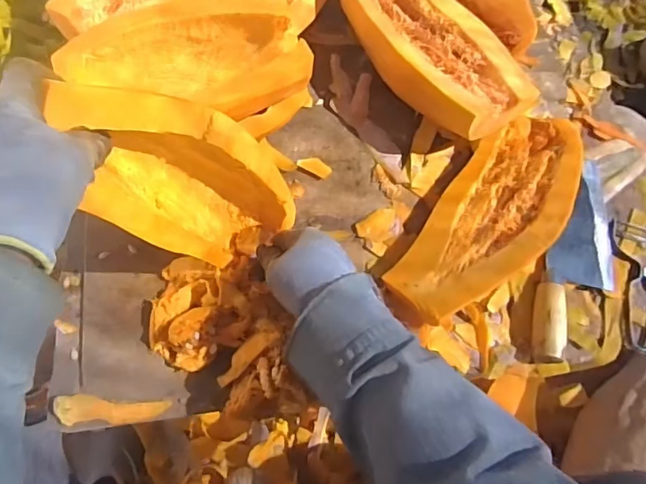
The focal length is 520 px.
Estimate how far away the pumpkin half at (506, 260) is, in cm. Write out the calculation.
Opposite edges: (567, 120), (423, 322)
Real span parallel to the image plane ≈ 26.6 cm
Apparent span = √((567 - 423)² + (322 - 120)²) = 248 px
Depth = focal length × real span / apparent span = 520 × 26.6 / 248 = 55.8 cm
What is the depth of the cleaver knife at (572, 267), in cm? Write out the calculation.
Opposite edges: (595, 163), (544, 363)
Real span parallel to the image plane ≈ 23.1 cm
Apparent span = √((595 - 544)² + (363 - 163)²) = 206 px
Depth = focal length × real span / apparent span = 520 × 23.1 / 206 = 58.3 cm
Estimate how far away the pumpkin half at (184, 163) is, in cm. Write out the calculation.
Opposite edges: (47, 123), (293, 200)
Real span parallel to the image plane ≈ 21.4 cm
Apparent span = √((293 - 47)² + (200 - 123)²) = 258 px
Depth = focal length × real span / apparent span = 520 × 21.4 / 258 = 43.1 cm
